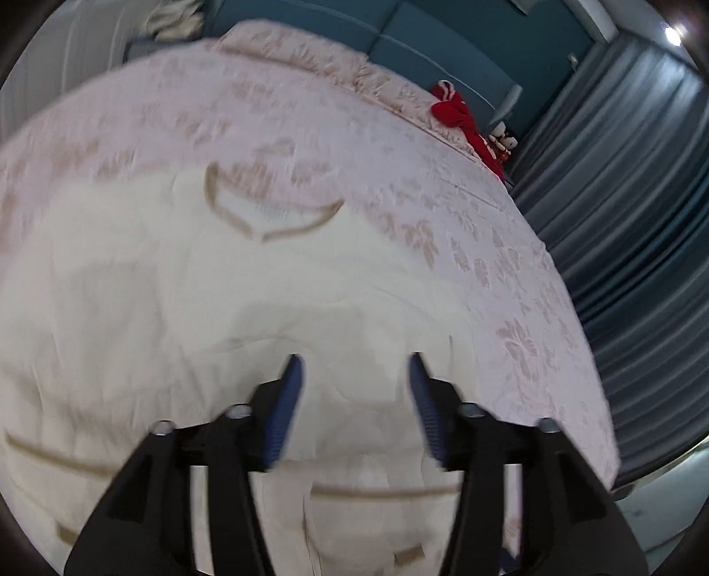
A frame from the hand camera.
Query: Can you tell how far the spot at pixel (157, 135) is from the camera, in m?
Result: About 0.314 m.
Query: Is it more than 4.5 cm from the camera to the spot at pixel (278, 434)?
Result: Yes.
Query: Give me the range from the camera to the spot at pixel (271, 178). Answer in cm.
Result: About 37.7 cm.
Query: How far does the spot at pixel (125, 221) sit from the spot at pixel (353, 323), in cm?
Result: About 28.9 cm.
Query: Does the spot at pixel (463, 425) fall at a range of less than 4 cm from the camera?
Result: No.
